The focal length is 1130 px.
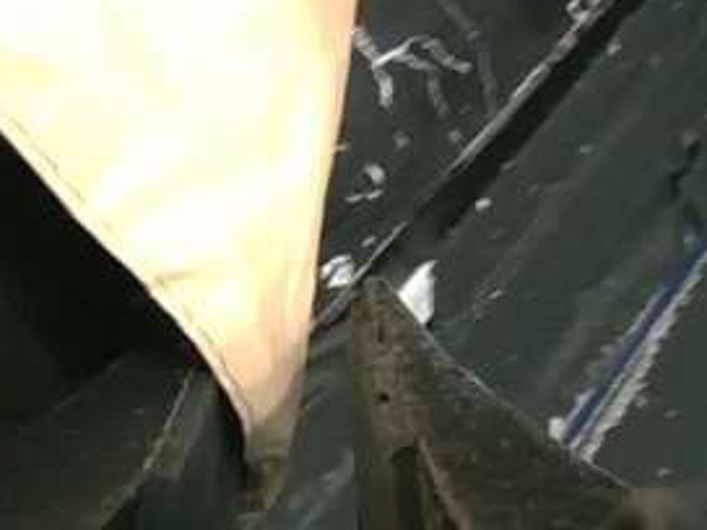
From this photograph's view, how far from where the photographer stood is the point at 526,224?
0.243 m

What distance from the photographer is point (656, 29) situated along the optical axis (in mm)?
264

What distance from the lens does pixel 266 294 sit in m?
0.139

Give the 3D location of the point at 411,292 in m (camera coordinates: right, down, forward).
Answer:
(0.011, 0.005, 0.225)

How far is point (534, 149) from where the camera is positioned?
242mm

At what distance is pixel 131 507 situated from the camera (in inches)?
2.92

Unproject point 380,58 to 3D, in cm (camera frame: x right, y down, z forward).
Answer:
(0.5, -3.9, 20.8)

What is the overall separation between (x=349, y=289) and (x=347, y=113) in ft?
0.108

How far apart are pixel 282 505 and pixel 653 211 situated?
11.9 cm

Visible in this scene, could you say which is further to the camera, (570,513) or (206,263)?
(206,263)

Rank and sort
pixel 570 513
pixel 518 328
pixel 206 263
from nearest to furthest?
1. pixel 570 513
2. pixel 206 263
3. pixel 518 328

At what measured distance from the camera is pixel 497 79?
9.08 inches

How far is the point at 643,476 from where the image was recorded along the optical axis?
0.278 m

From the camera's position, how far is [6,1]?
134mm

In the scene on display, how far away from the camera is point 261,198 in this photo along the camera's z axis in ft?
0.463

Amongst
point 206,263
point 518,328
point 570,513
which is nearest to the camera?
point 570,513

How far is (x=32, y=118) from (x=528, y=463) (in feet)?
0.249

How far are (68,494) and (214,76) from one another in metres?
0.077

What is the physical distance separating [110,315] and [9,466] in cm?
8.8

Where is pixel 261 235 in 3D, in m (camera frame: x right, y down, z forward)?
(-0.012, -0.004, 0.140)

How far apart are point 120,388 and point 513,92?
0.150 metres
